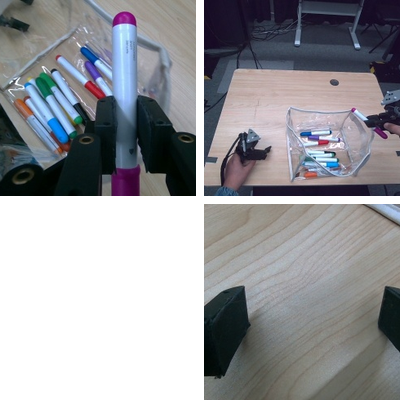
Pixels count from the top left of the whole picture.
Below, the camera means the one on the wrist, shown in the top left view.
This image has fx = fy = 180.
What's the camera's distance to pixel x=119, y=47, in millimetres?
I'd say 104 millimetres.
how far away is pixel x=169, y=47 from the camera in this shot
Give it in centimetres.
The depth is 37.0 centimetres.
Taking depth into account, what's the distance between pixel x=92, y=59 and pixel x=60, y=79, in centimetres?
Somewhere around 7.5 centimetres.
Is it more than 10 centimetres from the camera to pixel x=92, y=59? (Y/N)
Y
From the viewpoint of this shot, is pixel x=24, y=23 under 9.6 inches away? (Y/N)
N
